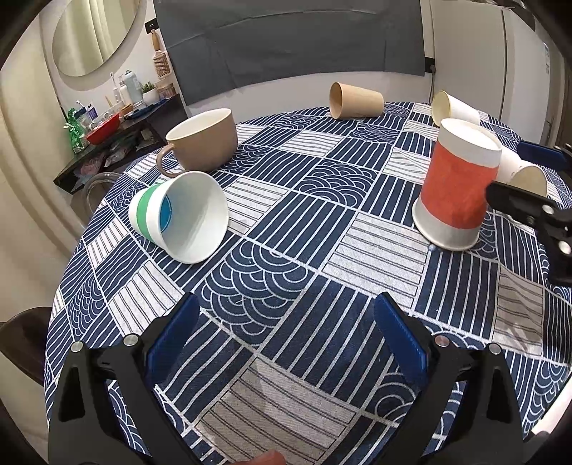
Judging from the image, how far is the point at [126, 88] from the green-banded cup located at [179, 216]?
935 mm
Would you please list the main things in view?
Cups, patterned tablecloth, gripper fingers, round mirror, dark shelf, grey panel
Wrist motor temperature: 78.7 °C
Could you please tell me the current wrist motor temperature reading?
78.7 °C
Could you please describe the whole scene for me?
Several cups, some upright and some lying on their sides, are spread over a table covered with a navy and white patterned cloth. Black gripper fingers with blue pads reach in from the bottom, and more black and blue gripper parts show at the right edge. In the background there is a round mirror above a dark shelf holding small items, along with a dark grey panel.
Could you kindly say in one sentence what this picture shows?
The picture shows a robot gripper over a table with a navy and white patterned cloth and a number of cups scattered across it.
